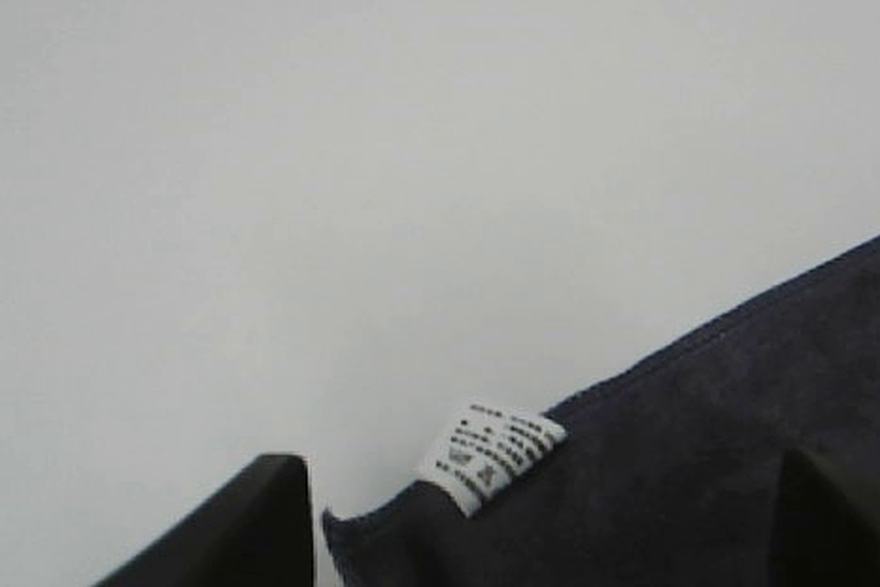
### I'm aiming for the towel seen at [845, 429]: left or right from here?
Right, that's it.

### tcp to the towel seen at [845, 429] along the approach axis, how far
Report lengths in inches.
3.2 in from the fingertips.

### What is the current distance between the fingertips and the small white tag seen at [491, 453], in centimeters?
I estimate 9.6 cm.

